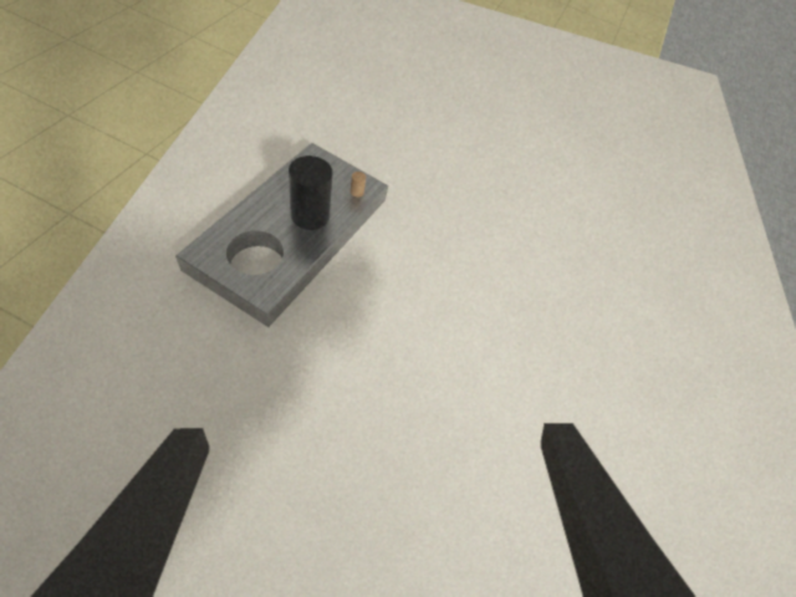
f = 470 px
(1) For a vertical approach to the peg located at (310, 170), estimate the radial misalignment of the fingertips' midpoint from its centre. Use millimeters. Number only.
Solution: 135
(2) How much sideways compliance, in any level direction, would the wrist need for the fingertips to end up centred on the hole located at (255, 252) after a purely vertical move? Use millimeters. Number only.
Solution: 117
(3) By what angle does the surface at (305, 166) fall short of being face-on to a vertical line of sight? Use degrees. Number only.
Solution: 0
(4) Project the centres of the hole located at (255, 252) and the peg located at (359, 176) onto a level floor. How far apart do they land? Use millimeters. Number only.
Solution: 67
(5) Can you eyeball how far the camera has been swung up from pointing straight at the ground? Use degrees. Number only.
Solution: 33
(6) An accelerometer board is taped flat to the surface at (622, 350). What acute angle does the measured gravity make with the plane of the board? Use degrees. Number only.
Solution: 90
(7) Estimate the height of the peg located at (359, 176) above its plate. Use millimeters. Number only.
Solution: 11
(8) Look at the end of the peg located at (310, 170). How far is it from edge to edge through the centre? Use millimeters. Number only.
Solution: 20
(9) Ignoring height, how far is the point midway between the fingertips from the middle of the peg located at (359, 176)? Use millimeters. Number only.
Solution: 153
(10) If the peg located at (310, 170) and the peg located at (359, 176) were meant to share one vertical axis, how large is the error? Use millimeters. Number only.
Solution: 31
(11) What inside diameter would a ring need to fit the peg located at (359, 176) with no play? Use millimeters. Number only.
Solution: 8
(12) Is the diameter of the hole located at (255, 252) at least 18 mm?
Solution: Yes.
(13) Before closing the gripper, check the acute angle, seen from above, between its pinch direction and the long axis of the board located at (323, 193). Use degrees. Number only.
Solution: 59
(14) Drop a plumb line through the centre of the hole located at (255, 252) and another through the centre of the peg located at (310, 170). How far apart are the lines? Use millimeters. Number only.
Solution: 36
